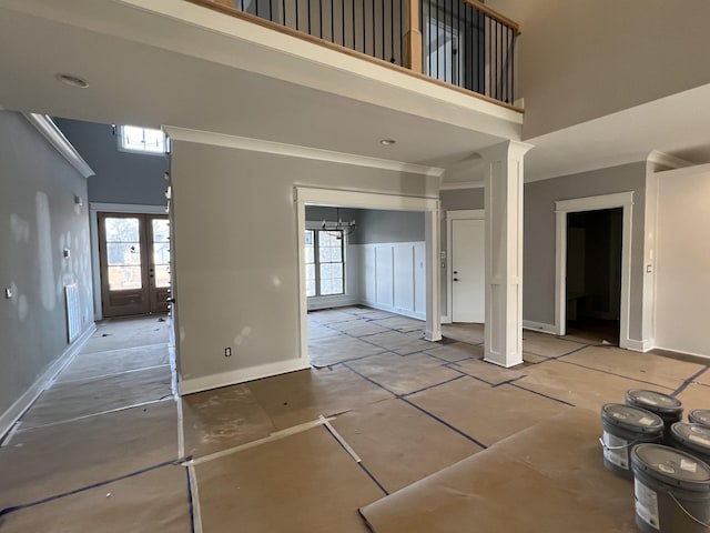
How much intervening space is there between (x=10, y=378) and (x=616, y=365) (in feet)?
20.3

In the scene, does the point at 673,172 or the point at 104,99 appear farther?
the point at 673,172

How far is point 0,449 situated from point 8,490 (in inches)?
26.8

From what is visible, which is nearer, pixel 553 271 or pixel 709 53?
pixel 709 53

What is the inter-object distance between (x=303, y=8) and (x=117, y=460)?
4740 millimetres

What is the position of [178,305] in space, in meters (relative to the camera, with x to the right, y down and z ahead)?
(-1.77, 0.39, 3.39)

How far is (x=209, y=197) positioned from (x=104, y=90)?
1.23m

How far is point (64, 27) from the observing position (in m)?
1.76

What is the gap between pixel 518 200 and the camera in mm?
3977

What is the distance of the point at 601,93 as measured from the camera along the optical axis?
3.04 m

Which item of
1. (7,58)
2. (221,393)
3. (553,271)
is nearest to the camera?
(7,58)

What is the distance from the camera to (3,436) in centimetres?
268

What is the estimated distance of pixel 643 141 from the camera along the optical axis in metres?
3.79

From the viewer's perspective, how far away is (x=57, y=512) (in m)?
1.90

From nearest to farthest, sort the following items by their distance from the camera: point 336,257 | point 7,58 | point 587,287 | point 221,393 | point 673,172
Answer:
point 7,58 → point 221,393 → point 673,172 → point 587,287 → point 336,257

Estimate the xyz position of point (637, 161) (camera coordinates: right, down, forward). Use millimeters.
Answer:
(3725, -1383, 4484)

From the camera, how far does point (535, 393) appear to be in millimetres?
3250

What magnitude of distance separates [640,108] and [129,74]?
3.96 meters

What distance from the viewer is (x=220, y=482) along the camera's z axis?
82.7 inches

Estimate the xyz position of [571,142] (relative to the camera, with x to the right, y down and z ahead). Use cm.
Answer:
(241, -138, 378)

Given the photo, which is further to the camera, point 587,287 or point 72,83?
point 587,287

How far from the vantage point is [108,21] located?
183 cm

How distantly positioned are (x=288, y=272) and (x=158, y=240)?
5.44m
